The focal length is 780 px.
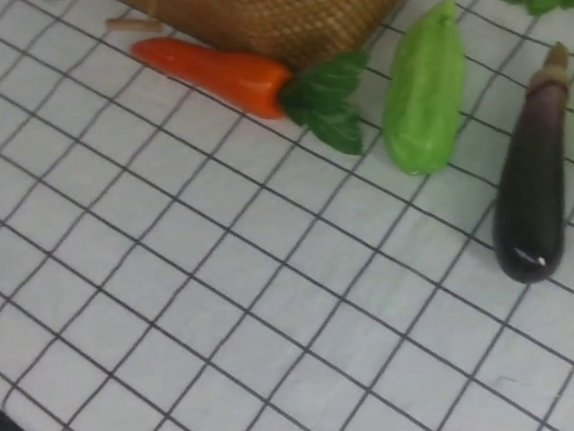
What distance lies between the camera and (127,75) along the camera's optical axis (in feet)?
2.086

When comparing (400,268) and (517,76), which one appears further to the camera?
(517,76)

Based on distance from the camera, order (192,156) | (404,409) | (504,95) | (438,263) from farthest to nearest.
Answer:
(192,156) > (504,95) > (438,263) > (404,409)

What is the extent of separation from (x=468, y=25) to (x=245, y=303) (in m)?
0.265

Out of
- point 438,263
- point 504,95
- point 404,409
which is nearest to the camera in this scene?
point 404,409

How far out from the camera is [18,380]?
1.717 ft

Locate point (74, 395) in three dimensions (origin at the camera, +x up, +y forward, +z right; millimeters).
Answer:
(-113, 508, -132)

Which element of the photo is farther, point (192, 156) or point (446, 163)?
point (192, 156)

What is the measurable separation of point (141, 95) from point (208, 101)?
55 mm

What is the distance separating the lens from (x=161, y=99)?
61.5 centimetres

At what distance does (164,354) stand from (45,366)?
0.079 meters

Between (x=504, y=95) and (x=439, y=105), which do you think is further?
(x=504, y=95)

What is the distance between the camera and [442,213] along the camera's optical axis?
0.507m

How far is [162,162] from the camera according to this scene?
58.5 cm

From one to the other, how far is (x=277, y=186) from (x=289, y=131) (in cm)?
4.6

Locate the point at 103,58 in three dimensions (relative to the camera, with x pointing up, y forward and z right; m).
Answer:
(0.122, 0.651, -0.142)

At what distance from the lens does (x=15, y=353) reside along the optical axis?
53.5 centimetres

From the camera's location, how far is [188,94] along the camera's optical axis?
61.2 cm

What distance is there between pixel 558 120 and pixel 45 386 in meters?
0.367

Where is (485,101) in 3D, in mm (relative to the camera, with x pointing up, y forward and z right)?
(80, 540, 139)

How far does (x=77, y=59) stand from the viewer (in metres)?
0.658

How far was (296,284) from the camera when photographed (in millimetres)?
509

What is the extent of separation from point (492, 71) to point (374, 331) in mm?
211
